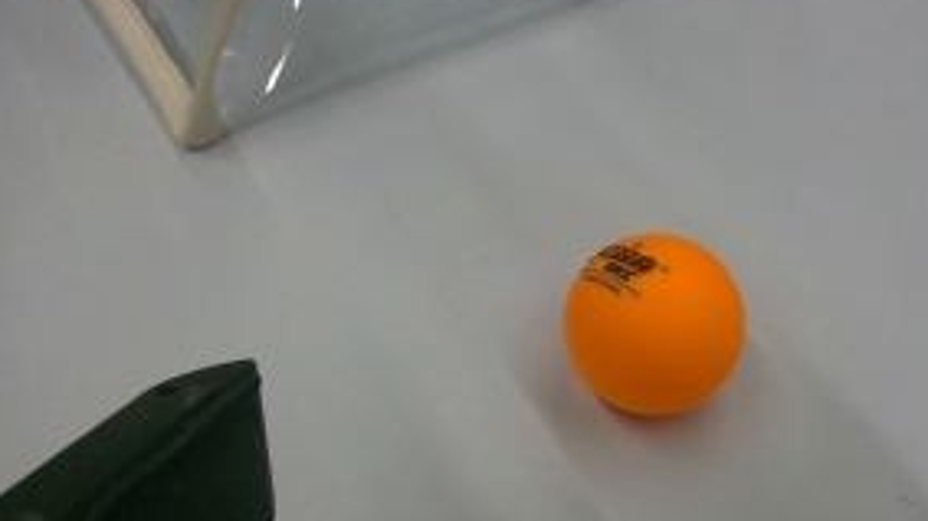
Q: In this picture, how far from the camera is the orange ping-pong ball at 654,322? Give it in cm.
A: Maybe 14.0 cm.
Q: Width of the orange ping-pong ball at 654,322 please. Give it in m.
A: 0.037 m
